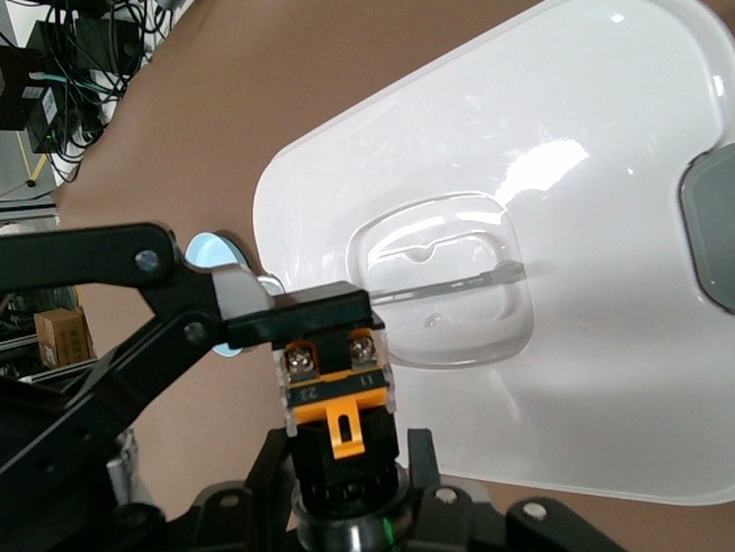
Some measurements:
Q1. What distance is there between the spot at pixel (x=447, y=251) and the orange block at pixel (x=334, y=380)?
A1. ~16.9 cm

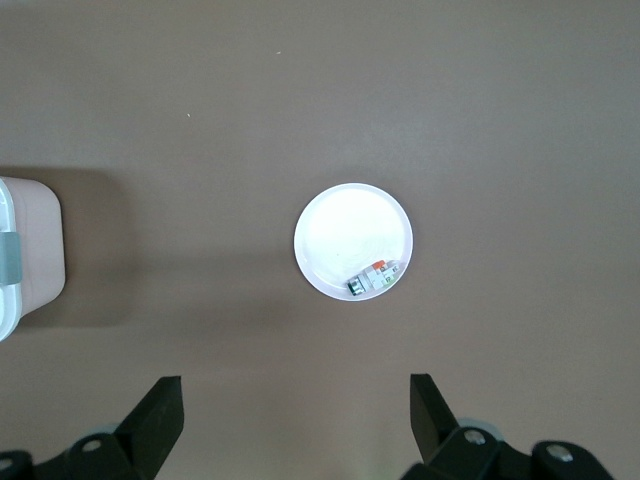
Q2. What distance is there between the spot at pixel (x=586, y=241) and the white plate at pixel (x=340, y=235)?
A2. ~39.9 cm

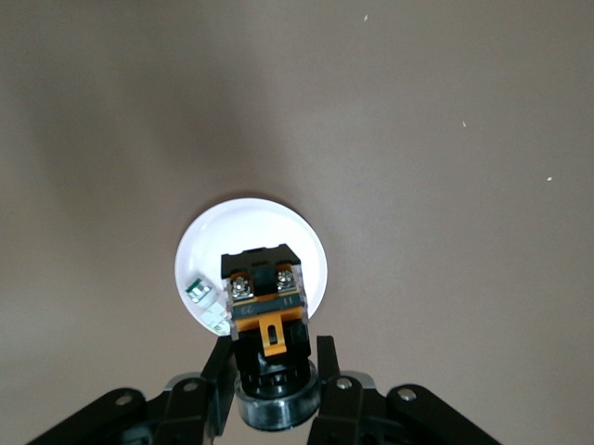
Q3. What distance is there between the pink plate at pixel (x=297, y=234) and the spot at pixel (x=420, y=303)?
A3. ~18.8 cm

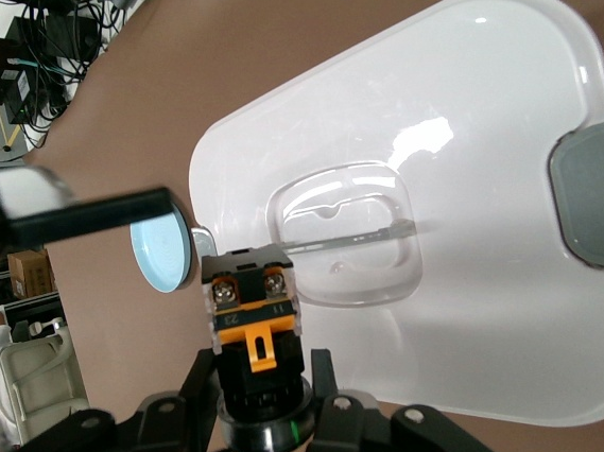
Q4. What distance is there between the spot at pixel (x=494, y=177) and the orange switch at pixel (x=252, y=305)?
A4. ~15.3 cm

